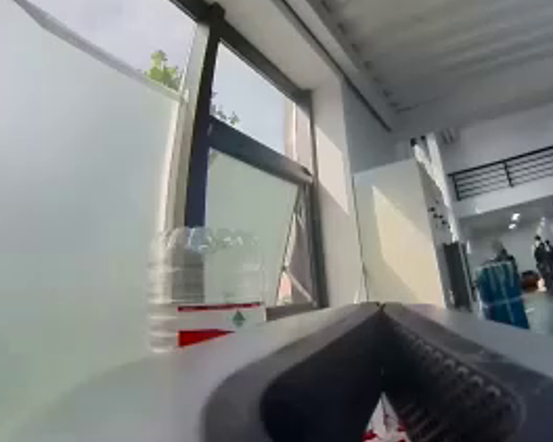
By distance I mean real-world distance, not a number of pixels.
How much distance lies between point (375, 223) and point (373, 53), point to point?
137 centimeters
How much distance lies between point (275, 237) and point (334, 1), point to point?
148 centimeters
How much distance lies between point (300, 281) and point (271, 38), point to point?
140 centimeters
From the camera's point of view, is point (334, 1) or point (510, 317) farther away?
point (510, 317)
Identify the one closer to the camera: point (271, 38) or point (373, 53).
point (271, 38)
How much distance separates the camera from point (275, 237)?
169 centimeters
